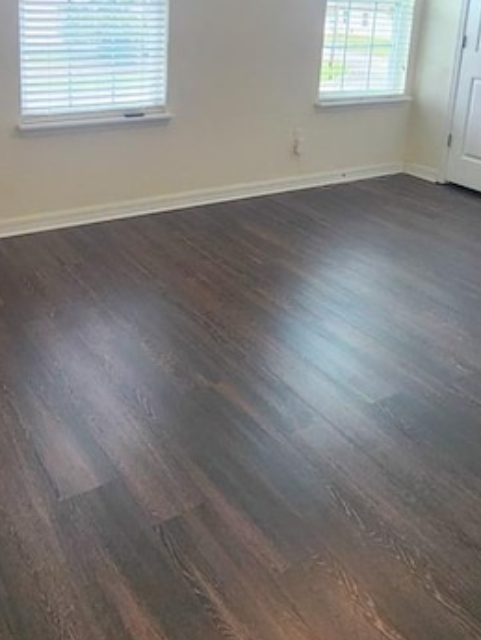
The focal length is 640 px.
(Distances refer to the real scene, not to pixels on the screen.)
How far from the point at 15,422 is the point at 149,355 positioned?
0.57 m

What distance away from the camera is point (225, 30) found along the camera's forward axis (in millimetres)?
3763

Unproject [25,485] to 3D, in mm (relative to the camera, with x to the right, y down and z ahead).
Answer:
(-630, 438, 2054)

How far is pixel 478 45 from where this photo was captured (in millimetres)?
4356

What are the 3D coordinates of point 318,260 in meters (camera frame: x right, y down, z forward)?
(0.42, -0.37, 3.55)

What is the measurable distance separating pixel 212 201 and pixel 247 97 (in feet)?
2.43

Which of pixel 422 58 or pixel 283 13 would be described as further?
pixel 422 58

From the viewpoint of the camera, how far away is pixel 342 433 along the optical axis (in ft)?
7.72

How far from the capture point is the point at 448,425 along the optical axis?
2.43 metres

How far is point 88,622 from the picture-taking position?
67.8 inches

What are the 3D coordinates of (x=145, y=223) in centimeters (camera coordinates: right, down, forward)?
(-57, -62, 387)

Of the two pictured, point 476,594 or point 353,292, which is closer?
point 476,594

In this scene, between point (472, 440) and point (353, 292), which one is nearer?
point (472, 440)

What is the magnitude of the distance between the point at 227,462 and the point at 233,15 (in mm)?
2807

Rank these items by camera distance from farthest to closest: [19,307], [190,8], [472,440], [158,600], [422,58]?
1. [422,58]
2. [190,8]
3. [19,307]
4. [472,440]
5. [158,600]

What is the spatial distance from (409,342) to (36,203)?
216 centimetres

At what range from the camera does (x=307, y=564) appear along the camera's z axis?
1906 millimetres

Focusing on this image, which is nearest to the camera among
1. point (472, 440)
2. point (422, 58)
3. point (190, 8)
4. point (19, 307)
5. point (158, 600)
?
point (158, 600)

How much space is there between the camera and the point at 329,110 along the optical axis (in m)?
4.55

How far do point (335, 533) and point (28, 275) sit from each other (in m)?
1.93

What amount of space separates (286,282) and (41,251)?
131 centimetres

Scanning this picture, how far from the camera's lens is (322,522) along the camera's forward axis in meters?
2.03

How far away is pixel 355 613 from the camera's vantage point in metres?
1.80
